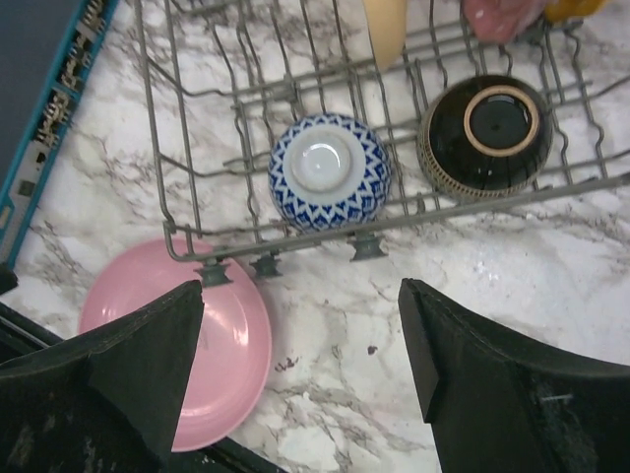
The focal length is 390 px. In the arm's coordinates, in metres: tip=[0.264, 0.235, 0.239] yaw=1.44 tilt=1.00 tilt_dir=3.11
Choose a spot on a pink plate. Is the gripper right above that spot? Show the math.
Pink plate: pixel (232, 359)
Where the gripper would land: (350, 288)
Error right in the image ≈ -0.117 m
Error up in the image ≈ -0.067 m
Image right, in the arm's axes = (cos(yaw), sin(yaw)) = (cos(1.44), sin(1.44)) = (0.130, 0.991)
Image up, in the arm's axes = (-sin(yaw), cos(yaw)) = (-0.991, 0.130)
Move = error right × image right + error up × image up = -0.117 × (0.130, 0.991) + (-0.067) × (-0.991, 0.130) = (0.051, -0.125) m
Goal = tip + move = (0.264, 0.235) + (0.051, -0.125) = (0.315, 0.110) m
Length of the move = √(0.051² + (-0.125)²) = 0.135 m
Lined up (within 0.02 m)? 0.135 ≥ 0.02, so no
